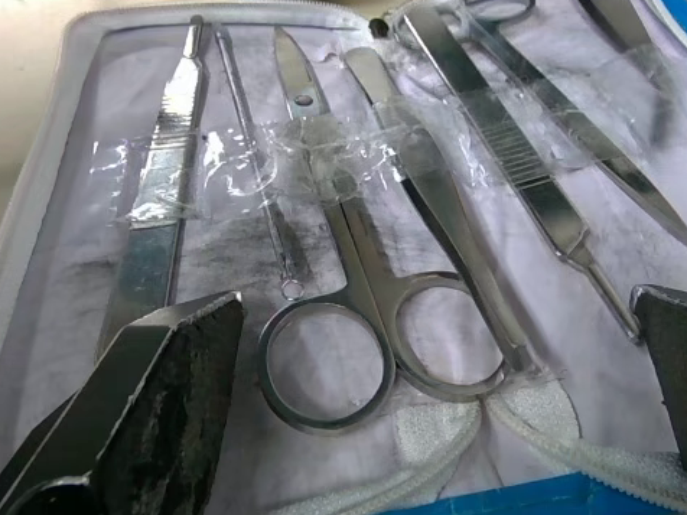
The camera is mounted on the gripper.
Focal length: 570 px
Along the optical axis, the spot at pixel (x=318, y=254) is offset behind the spot at pixel (x=318, y=512) by 0.032 m.
The distance of the spot at pixel (x=318, y=512) from the spot at pixel (x=171, y=241) is about 0.062 m.
From the spot at pixel (x=544, y=465) to the spot at pixel (x=318, y=254) it is 0.056 m.
